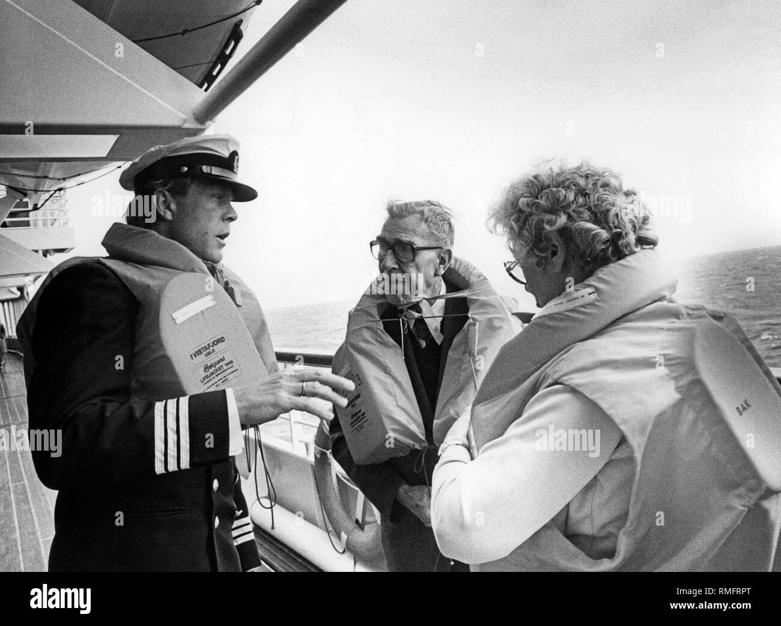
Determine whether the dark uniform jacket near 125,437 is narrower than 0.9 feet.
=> no
